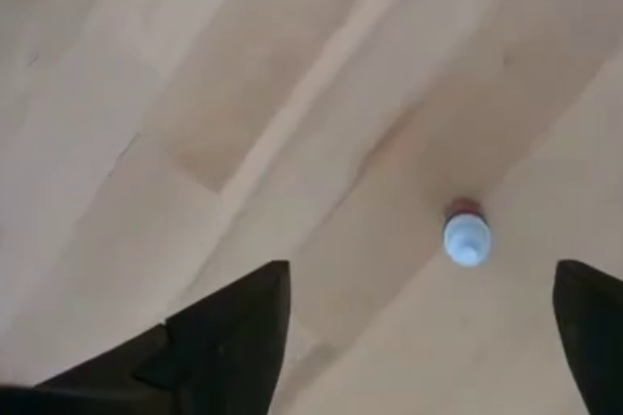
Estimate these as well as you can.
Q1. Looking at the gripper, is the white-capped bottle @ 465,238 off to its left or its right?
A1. right

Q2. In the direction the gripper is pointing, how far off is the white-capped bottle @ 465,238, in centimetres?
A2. approx. 9.4 cm

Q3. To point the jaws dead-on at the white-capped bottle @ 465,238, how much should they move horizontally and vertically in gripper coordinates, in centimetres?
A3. 2.4 cm right, then 3.2 cm down

